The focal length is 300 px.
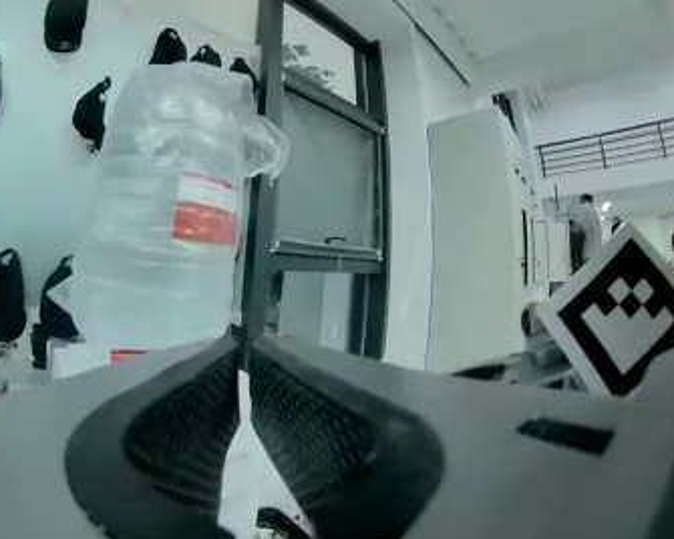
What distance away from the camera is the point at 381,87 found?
1.83 meters

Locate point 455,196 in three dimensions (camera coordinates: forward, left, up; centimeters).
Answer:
(161.9, -63.6, 35.9)

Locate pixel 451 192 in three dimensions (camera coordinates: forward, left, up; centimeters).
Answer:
(163.4, -62.3, 38.5)

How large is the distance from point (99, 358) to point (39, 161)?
71.0 cm

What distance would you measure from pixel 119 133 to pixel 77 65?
711mm

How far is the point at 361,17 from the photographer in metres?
1.58

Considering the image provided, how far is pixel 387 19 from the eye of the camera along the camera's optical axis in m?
1.62

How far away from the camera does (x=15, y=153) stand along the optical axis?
505mm

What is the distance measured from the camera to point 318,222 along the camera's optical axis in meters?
1.46

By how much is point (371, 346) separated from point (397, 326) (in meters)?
0.20

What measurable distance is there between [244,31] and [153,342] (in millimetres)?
1410

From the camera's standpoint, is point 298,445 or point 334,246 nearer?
point 298,445

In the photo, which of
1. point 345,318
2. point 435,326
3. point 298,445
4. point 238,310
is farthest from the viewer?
point 345,318

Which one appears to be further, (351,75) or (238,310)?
(351,75)

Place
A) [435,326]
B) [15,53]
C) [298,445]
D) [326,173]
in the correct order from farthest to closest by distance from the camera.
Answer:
[435,326] → [326,173] → [15,53] → [298,445]

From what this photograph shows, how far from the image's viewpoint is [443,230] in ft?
5.48

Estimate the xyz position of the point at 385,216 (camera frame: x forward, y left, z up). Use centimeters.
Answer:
(182.5, -28.8, 30.3)

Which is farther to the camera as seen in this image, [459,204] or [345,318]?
[345,318]

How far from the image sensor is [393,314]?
1.83m

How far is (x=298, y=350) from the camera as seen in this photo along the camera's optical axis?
10.9 centimetres

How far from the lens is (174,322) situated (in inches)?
15.21

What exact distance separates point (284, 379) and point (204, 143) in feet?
1.29

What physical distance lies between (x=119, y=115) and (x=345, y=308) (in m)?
1.62
